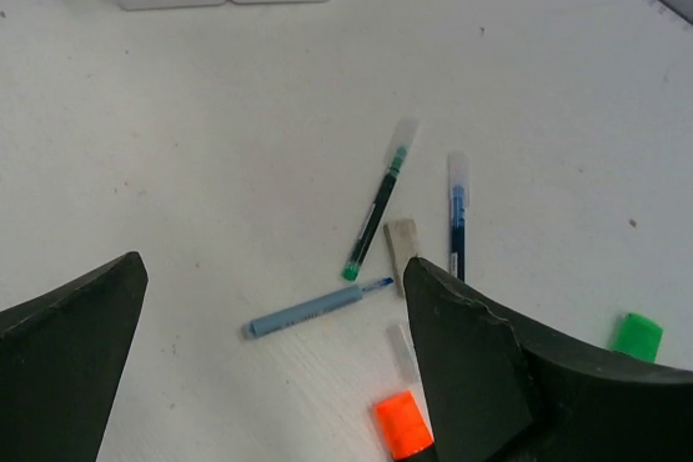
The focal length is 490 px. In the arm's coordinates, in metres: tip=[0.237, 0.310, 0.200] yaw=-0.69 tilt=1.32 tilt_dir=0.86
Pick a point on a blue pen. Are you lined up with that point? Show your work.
Blue pen: pixel (309, 310)
Spot straight below the gripper: (256, 359)
Gap right in the picture ~ 0.033 m
Gap up in the picture ~ 0.031 m
Picture right, in the arm's axes = (cos(yaw), sin(yaw)) = (cos(-0.69), sin(-0.69)) = (0.771, -0.637)
Picture up, in the arm's axes = (-sin(yaw), cos(yaw)) = (0.637, 0.771)
Move = gap right * picture right + gap up * picture up = 0.033 * (0.771, -0.637) + 0.031 * (0.637, 0.771) = (0.045, 0.003) m
New position = tip + move = (0.237, 0.310) + (0.045, 0.003) = (0.282, 0.313) m
Distance to move = sqrt(0.045**2 + 0.003**2) = 0.045 m
Lined up (within 0.02 m)? 0.045 >= 0.02, so no
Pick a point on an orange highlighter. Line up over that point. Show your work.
Orange highlighter: pixel (408, 438)
Spot straight below the gripper: (256, 359)
Gap right in the picture ~ 0.091 m
Gap up in the picture ~ -0.046 m
Picture right, in the arm's axes = (cos(yaw), sin(yaw)) = (cos(-0.69), sin(-0.69)) = (0.771, -0.637)
Picture up, in the arm's axes = (-sin(yaw), cos(yaw)) = (0.637, 0.771)
Move = gap right * picture right + gap up * picture up = 0.091 * (0.771, -0.637) + (-0.046) * (0.637, 0.771) = (0.041, -0.093) m
New position = tip + move = (0.237, 0.310) + (0.041, -0.093) = (0.278, 0.217) m
Distance to move = sqrt(0.041**2 + (-0.093)**2) = 0.102 m
Already lined up (within 0.02 m)? 0.102 >= 0.02, so no
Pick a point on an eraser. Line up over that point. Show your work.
Eraser: pixel (400, 231)
Spot straight below the gripper: (256, 359)
Gap right in the picture ~ 0.097 m
Gap up in the picture ~ 0.088 m
Picture right, in the arm's axes = (cos(yaw), sin(yaw)) = (cos(-0.69), sin(-0.69)) = (0.771, -0.637)
Picture up, in the arm's axes = (-sin(yaw), cos(yaw)) = (0.637, 0.771)
Move = gap right * picture right + gap up * picture up = 0.097 * (0.771, -0.637) + 0.088 * (0.637, 0.771) = (0.131, 0.006) m
New position = tip + move = (0.237, 0.310) + (0.131, 0.006) = (0.368, 0.316) m
Distance to move = sqrt(0.131**2 + 0.006**2) = 0.131 m
Already lined up (within 0.02 m)? 0.131 >= 0.02, so no
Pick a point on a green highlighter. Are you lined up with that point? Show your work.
Green highlighter: pixel (638, 337)
Spot straight below the gripper: (256, 359)
Gap right in the picture ~ 0.258 m
Gap up in the picture ~ 0.017 m
Picture right, in the arm's axes = (cos(yaw), sin(yaw)) = (cos(-0.69), sin(-0.69)) = (0.771, -0.637)
Picture up, in the arm's axes = (-sin(yaw), cos(yaw)) = (0.637, 0.771)
Move = gap right * picture right + gap up * picture up = 0.258 * (0.771, -0.637) + 0.017 * (0.637, 0.771) = (0.210, -0.151) m
New position = tip + move = (0.237, 0.310) + (0.210, -0.151) = (0.447, 0.159) m
Distance to move = sqrt(0.210**2 + (-0.151)**2) = 0.259 m
Lined up (within 0.02 m)? 0.259 >= 0.02, so no
